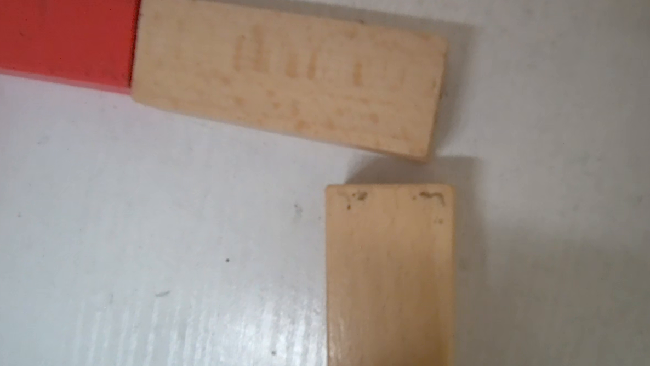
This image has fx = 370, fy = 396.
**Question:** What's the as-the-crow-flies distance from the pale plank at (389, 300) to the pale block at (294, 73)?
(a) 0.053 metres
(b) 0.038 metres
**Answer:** a

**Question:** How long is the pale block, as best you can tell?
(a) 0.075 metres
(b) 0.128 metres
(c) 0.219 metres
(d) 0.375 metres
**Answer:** a

